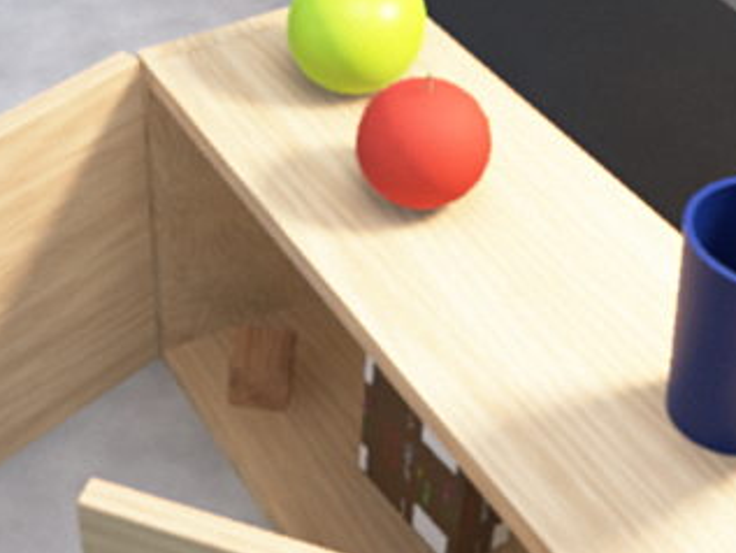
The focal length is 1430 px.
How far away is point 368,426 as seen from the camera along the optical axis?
2.769 feet

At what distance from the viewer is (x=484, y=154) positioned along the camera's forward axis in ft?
2.23

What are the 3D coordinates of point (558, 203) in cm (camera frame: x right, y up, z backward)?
(9.1, 3.6, -71.2)

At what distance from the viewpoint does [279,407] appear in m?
0.90

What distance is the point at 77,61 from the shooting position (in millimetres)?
1210

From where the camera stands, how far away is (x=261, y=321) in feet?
3.17

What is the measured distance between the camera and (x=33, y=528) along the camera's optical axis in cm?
84.4

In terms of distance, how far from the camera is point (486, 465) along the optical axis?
1.925 feet

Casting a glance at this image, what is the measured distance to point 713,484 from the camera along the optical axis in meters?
0.59

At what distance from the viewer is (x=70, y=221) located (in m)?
0.81
